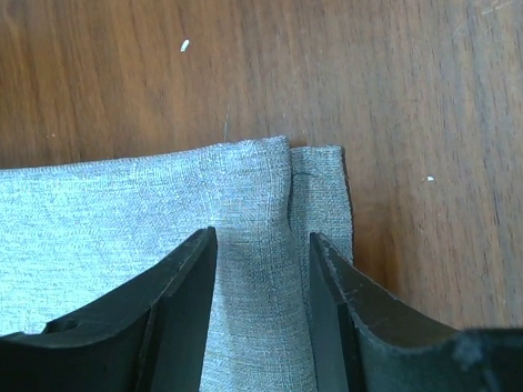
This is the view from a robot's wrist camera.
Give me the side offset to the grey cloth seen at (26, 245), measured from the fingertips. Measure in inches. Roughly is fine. left by 4in
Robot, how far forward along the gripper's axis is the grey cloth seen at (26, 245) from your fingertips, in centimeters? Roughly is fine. 2cm
